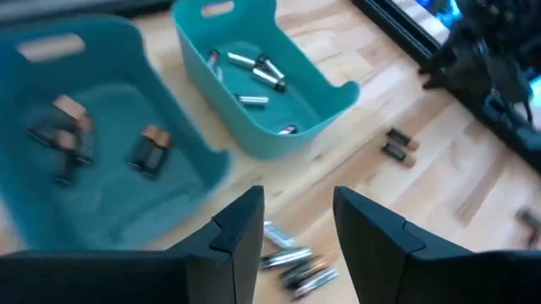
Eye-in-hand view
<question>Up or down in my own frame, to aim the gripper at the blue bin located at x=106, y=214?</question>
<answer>Down</answer>
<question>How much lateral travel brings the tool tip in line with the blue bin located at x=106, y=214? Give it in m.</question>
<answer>Left: 0.162 m</answer>
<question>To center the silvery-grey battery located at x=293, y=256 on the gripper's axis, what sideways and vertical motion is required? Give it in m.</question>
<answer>Right: 0.010 m, then down: 0.128 m</answer>
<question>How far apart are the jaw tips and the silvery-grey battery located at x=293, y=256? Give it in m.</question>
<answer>Approx. 0.175 m</answer>
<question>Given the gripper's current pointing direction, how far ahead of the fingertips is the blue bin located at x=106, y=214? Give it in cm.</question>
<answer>Approx. 11.6 cm</answer>
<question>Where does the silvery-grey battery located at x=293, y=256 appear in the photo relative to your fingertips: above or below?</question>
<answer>Below</answer>
